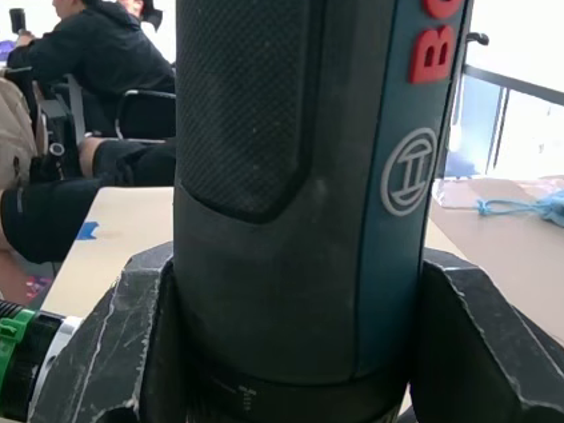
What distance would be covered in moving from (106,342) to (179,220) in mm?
19

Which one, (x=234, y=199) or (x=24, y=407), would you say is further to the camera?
(x=24, y=407)

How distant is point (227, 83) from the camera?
0.060m

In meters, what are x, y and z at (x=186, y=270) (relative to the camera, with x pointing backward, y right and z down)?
(-0.073, -0.013, 0.008)

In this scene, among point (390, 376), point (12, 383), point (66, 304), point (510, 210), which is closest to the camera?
point (390, 376)

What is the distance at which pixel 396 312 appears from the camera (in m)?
0.073

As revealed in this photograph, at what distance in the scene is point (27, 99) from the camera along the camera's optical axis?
1.275m

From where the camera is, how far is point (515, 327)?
6.6 centimetres

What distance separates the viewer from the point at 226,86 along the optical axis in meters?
0.060

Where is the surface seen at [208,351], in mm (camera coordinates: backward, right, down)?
(-75, -10, 20)

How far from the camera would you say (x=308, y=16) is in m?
0.055

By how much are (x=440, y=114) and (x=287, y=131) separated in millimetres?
19

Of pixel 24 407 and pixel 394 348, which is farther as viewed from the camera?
pixel 24 407

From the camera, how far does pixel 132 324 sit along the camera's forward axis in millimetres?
65

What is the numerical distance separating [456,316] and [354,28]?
3.9 cm

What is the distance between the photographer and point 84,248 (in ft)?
1.653

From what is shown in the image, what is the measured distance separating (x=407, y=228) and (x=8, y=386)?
0.818 feet

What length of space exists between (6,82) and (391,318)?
132.6cm

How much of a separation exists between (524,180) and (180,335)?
759 mm

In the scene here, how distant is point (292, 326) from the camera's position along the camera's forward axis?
68mm

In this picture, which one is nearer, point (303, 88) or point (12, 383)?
point (303, 88)

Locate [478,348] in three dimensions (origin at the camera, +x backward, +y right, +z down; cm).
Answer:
(-6.5, 2.4, 1.7)

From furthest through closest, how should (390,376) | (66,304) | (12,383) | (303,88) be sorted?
(66,304) → (12,383) → (390,376) → (303,88)
